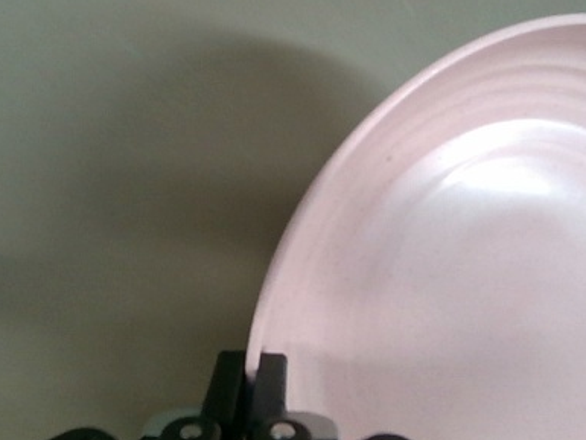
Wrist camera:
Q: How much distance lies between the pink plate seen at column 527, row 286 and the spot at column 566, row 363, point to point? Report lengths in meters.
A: 0.032 m
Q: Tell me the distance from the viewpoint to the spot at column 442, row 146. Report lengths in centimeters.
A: 17.3 cm
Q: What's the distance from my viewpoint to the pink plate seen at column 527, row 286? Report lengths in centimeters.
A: 19.3 cm
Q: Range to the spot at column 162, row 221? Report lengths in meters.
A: 0.267 m
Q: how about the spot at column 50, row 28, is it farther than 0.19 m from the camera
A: Yes
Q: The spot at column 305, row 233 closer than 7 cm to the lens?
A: No
